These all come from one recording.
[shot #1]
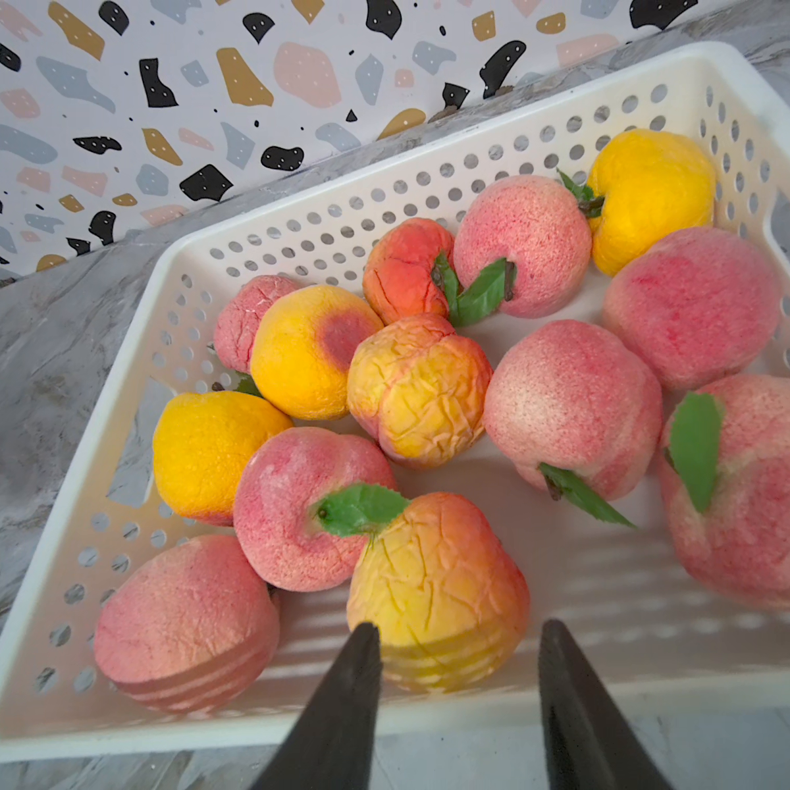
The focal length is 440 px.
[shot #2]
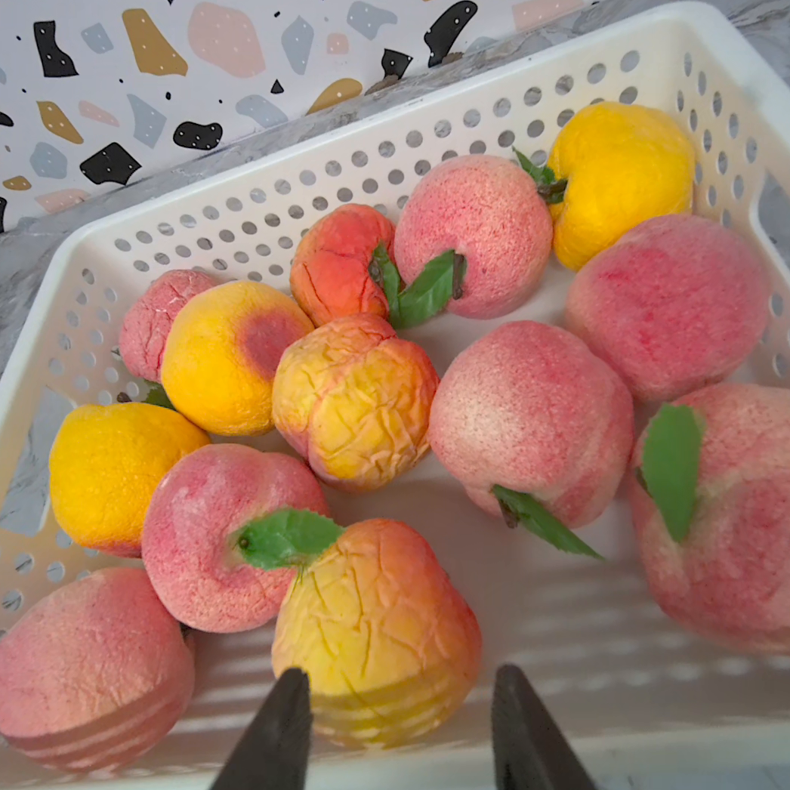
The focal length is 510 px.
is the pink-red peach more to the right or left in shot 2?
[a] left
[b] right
[b]
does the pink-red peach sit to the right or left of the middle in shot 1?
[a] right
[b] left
[a]
